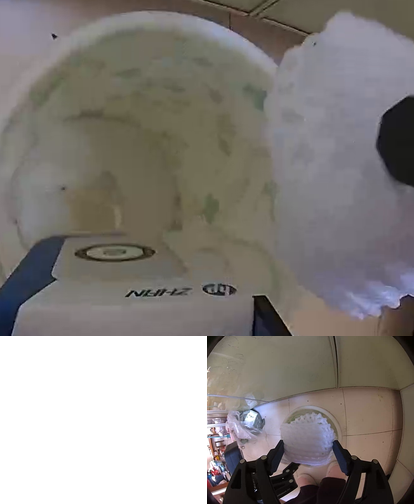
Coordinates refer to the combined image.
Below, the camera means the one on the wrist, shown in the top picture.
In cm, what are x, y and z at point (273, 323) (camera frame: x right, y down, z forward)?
(1.8, 3.9, 9.4)

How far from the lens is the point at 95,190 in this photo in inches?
12.42

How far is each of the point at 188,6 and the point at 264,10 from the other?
81 millimetres

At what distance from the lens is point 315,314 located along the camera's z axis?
438 millimetres

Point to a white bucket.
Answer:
(58,79)

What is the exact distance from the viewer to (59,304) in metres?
0.089

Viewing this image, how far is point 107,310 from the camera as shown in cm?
9.0

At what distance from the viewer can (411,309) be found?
1.743 feet

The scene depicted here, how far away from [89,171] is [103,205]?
0.103 feet

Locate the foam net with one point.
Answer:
(332,162)

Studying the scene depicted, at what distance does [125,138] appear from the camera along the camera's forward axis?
0.327m

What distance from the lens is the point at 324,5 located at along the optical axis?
1.006ft

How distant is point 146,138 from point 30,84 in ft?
0.624

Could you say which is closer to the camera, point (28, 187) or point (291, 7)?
point (28, 187)

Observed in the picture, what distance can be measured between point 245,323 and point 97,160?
247 millimetres

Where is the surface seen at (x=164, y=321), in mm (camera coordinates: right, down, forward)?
(-10, 38, 92)

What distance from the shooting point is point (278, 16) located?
34.0 cm

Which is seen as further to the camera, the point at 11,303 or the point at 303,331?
the point at 303,331

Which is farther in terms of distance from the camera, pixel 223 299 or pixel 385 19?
pixel 385 19
